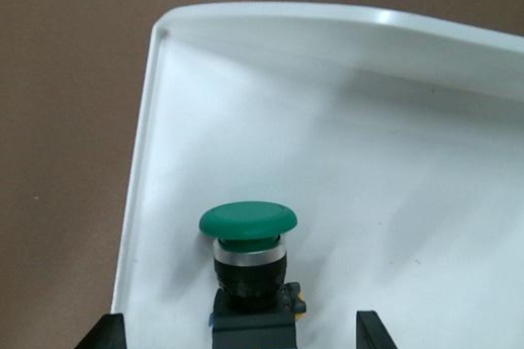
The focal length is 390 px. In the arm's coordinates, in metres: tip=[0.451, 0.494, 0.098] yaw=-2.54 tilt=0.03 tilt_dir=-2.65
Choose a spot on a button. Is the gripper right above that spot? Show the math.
Button: pixel (249, 307)
Going straight down, the gripper lands at: (242, 289)
Error right in the image ≈ 0.002 m
Error up in the image ≈ -0.009 m
Image right, in the arm's axes = (cos(yaw), sin(yaw)) = (cos(-2.54), sin(-2.54)) = (-0.824, -0.566)
Image up, in the arm's axes = (-sin(yaw), cos(yaw)) = (0.566, -0.824)
Move = error right × image right + error up × image up = 0.002 × (-0.824, -0.566) + (-0.009) × (0.566, -0.824) = (-0.007, 0.006) m
Goal = tip + move = (0.451, 0.494) + (-0.007, 0.006) = (0.444, 0.500) m
Length of the move = √((-0.007)² + 0.006²) = 0.009 m
Lined up (within 0.02 m)? 0.009 < 0.02, so yes
